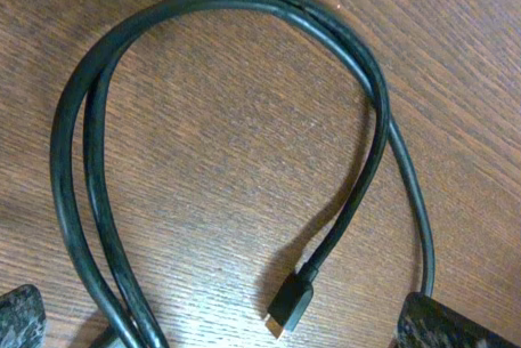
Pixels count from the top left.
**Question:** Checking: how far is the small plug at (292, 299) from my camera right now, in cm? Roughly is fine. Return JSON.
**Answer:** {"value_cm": 16}

